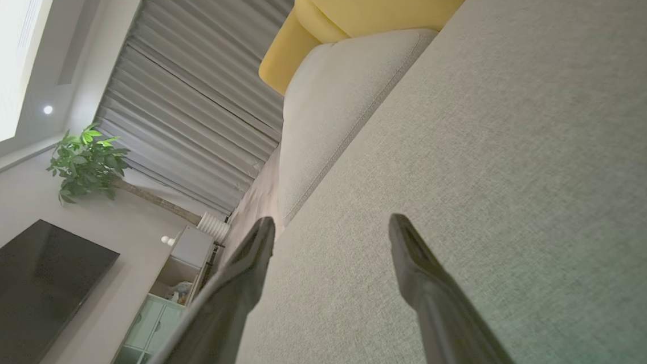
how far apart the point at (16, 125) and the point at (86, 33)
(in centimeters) 115.1 centimeters
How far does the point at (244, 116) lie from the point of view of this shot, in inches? 147.6 inches
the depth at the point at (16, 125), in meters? 2.635 meters
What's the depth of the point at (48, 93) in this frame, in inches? 112.6 inches
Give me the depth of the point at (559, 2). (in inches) 8.3 inches
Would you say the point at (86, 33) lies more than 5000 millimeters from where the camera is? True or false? false
